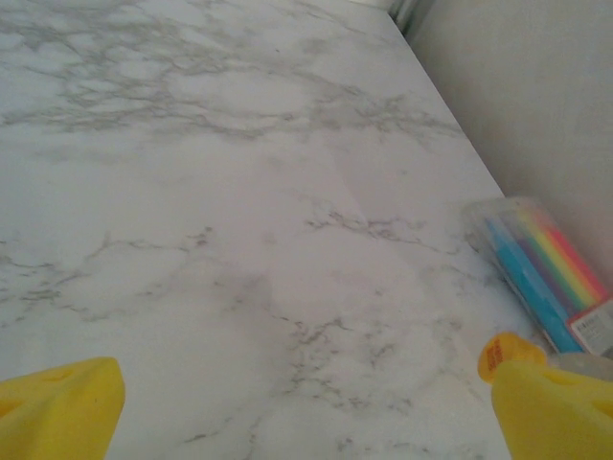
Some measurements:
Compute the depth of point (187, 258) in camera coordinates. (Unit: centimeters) About 20.8 cm from the camera.
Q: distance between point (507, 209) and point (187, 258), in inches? Just about 9.3 in.
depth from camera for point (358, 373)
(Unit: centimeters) Looks like 20.2 cm.
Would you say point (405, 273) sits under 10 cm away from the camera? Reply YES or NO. NO.
